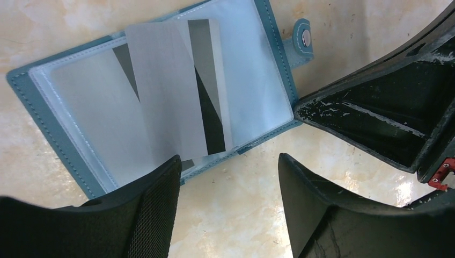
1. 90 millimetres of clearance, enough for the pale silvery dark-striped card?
yep
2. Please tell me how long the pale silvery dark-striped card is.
86 millimetres
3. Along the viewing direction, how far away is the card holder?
139 millimetres
